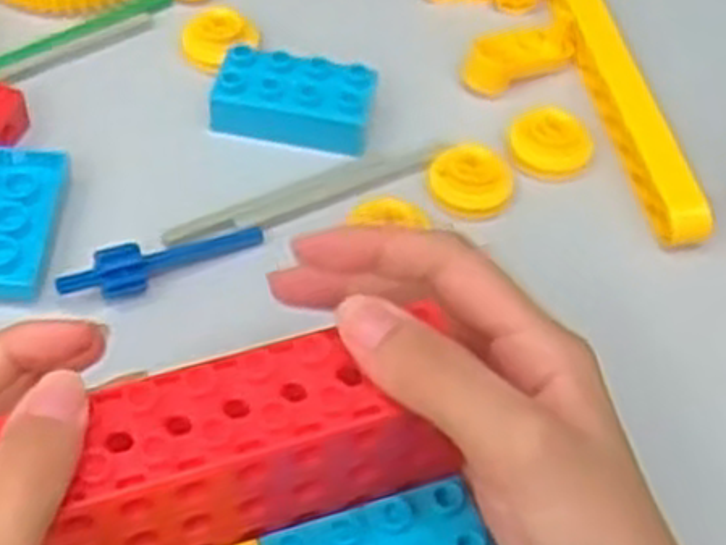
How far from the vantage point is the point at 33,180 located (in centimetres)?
44.5

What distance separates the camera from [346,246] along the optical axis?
0.34 meters

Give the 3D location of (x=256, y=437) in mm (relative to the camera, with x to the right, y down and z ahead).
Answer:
(-28, 43, 312)

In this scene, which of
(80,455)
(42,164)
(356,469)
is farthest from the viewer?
(42,164)

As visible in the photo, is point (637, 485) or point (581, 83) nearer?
point (637, 485)

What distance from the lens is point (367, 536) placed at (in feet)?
1.13

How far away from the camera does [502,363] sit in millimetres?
333

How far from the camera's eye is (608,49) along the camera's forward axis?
19.41 inches

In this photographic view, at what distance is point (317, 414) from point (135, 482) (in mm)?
50

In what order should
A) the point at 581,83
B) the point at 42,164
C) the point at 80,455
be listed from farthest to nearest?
the point at 581,83, the point at 42,164, the point at 80,455

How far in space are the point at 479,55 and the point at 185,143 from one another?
12.6 centimetres

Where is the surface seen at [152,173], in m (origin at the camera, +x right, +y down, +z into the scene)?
(-0.082, -0.038, 0.465)

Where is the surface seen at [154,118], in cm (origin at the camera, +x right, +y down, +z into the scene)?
(-8.4, -6.2, 48.1)

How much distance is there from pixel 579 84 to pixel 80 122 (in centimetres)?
20.7

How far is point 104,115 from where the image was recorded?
0.48m

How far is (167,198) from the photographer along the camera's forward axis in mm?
456

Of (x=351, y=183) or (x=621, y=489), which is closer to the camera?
(x=621, y=489)

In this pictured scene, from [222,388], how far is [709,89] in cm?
29.1

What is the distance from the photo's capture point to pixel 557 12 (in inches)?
20.42

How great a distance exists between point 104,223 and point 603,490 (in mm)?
225

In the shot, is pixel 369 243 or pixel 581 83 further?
pixel 581 83

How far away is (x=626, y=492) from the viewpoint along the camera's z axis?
0.31 metres

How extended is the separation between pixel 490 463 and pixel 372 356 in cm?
4.1
